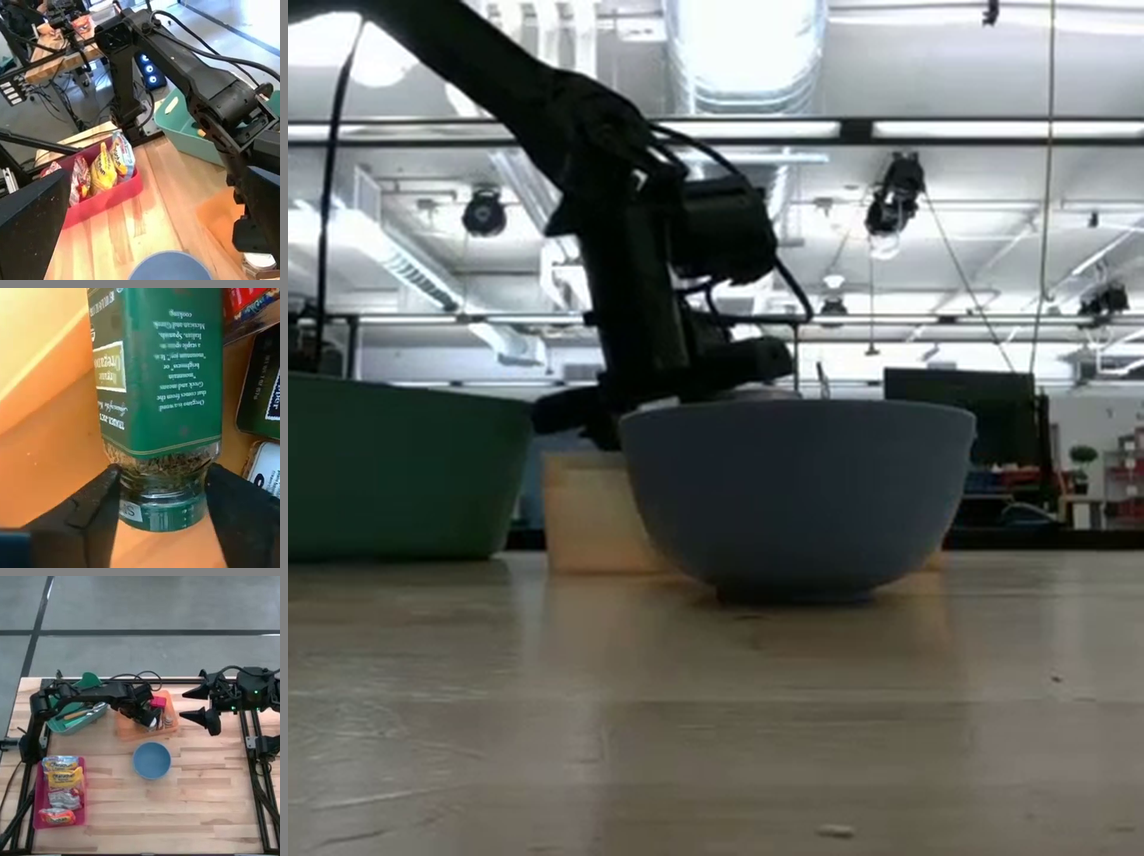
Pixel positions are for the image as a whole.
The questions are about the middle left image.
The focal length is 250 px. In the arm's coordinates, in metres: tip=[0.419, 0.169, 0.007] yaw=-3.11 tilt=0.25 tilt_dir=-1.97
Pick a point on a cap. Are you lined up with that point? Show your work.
Cap: at (164, 515)
Spot straight below the gripper: (163, 474)
Offset right in the picture ≈ -0.002 m
Offset up in the picture ≈ -0.012 m
Picture right, in the arm's axes = (cos(yaw), sin(yaw)) = (cos(-3.11), sin(-3.11)) = (-1.000, -0.032)
Picture up, in the arm's axes = (-sin(yaw), cos(yaw)) = (0.032, -1.000)
Move = offset right · picture right + offset up · picture up = -0.002 · (-1.000, -0.032) + (-0.012) · (0.032, -1.000) = (0.002, 0.012) m
Target = tip + move = (0.419, 0.169) + (0.002, 0.012) = (0.421, 0.181) m
Length of the move = √(0.002² + 0.012²) = 0.012 m
Lined up (within 0.02 m)? 0.012 < 0.02, so yes
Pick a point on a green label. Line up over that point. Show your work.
Green label: at (153, 380)
Spot straight below the gripper: (163, 474)
Offset right in the picture ≈ -0.008 m
Offset up in the picture ≈ 0.037 m
Picture right, in the arm's axes = (cos(yaw), sin(yaw)) = (cos(-3.11), sin(-3.11)) = (-1.000, -0.032)
Picture up, in the arm's axes = (-sin(yaw), cos(yaw)) = (0.032, -1.000)
Move = offset right · picture right + offset up · picture up = -0.008 · (-1.000, -0.032) + 0.037 · (0.032, -1.000) = (0.009, -0.037) m
Target = tip + move = (0.419, 0.169) + (0.009, -0.037) = (0.428, 0.132) m
Length of the move = √(0.009² + (-0.037)²) = 0.038 m
Lined up before moving (within 0.02 m)? 0.038 ≥ 0.02, so no
